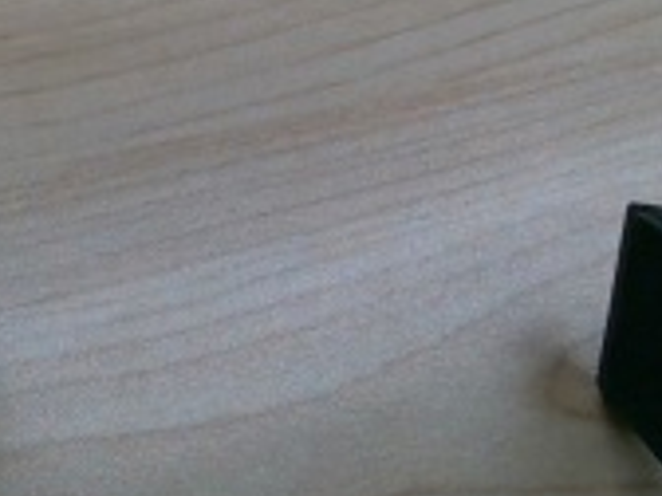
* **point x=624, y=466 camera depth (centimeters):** 10.8
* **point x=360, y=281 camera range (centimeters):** 11.2
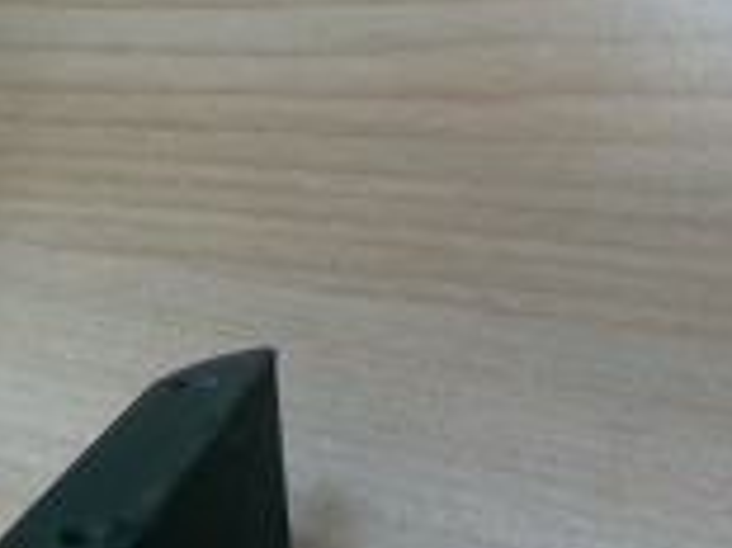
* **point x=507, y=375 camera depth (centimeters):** 11.3
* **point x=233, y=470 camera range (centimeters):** 7.6
